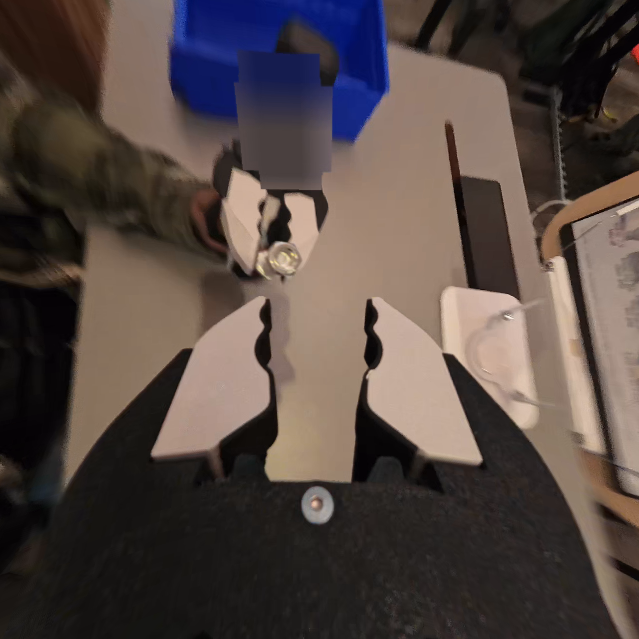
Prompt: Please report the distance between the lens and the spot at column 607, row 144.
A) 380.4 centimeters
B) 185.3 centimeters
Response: B)

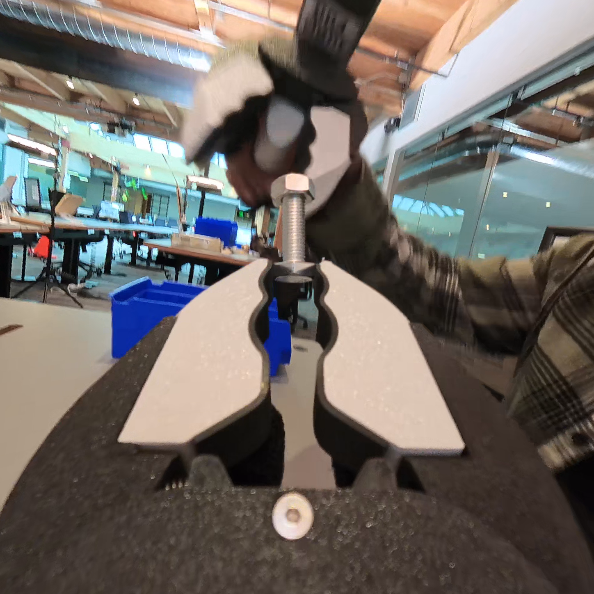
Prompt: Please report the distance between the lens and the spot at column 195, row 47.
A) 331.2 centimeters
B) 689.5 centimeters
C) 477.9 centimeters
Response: A)

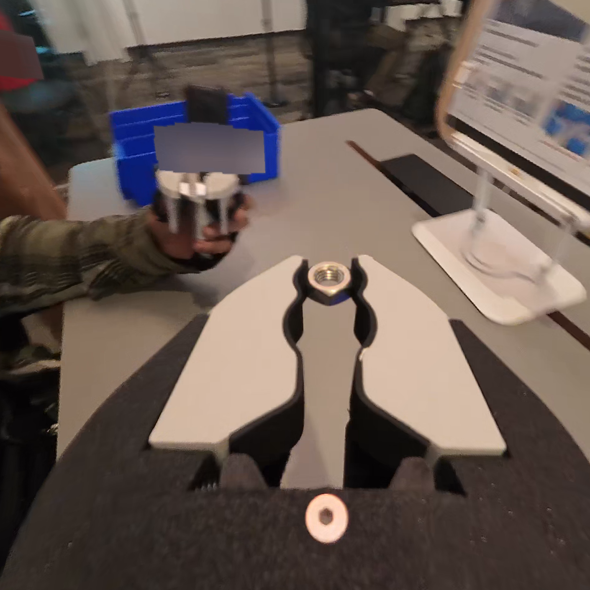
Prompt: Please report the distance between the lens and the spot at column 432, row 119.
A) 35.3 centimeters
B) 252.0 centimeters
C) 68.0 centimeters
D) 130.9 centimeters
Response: B)

